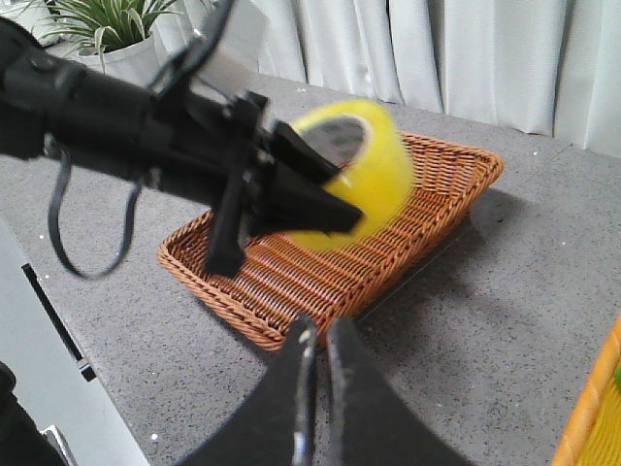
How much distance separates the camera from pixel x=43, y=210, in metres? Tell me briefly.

The distance between the lens and pixel x=43, y=210 is 0.786 m.

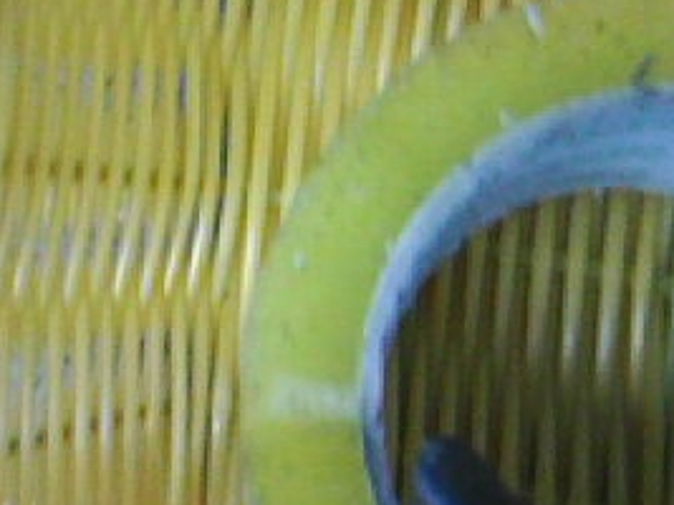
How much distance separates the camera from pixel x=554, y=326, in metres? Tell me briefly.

The distance between the lens and pixel x=554, y=326 is 0.217 m.

